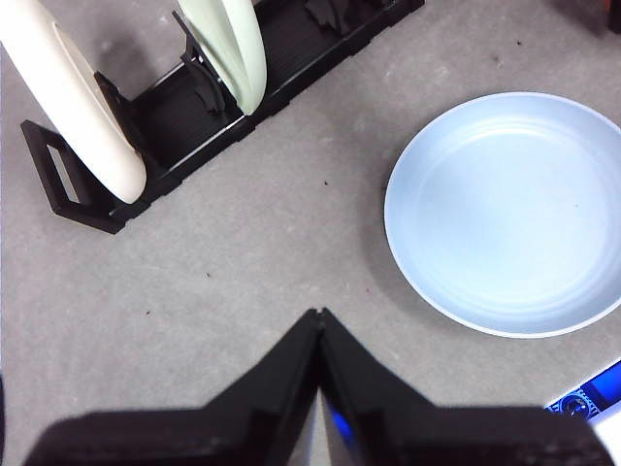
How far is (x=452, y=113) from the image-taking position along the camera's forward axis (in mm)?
382

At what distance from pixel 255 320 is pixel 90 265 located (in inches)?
7.96

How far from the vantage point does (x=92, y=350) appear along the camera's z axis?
1.461ft

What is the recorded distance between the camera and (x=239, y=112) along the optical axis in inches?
17.28

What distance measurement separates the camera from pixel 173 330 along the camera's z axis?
42.7cm

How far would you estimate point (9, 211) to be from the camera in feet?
1.73

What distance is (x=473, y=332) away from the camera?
13.89 inches

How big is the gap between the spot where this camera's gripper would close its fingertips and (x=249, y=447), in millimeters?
70

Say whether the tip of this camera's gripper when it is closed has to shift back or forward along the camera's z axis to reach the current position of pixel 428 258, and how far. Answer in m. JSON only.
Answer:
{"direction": "forward", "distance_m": 0.246}

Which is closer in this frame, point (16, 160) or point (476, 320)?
point (476, 320)

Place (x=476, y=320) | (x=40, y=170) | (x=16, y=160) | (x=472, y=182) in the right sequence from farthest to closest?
(x=16, y=160), (x=40, y=170), (x=472, y=182), (x=476, y=320)

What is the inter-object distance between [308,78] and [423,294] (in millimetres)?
246

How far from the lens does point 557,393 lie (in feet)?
1.07

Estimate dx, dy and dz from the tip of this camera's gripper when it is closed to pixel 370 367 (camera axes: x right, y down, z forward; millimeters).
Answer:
(10, -2, -31)

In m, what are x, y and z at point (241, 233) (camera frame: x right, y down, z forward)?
(-0.076, 0.000, 0.434)

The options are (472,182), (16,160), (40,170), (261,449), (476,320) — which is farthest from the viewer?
(16,160)

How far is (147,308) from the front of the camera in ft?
1.45

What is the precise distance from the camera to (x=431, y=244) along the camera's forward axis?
1.224 feet

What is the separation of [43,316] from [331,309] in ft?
1.04

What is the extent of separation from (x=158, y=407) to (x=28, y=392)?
0.16 m

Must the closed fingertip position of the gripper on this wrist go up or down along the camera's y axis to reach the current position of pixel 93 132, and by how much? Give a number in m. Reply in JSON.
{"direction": "up", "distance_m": 0.104}

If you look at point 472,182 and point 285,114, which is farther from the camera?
point 285,114

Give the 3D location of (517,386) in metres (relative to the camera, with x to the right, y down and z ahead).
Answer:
(0.151, 0.116, 0.335)

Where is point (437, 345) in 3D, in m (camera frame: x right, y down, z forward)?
(0.097, 0.090, 0.358)

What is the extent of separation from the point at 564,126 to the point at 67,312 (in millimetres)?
505

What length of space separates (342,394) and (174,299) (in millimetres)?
383

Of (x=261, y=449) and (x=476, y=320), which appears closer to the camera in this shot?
(x=261, y=449)
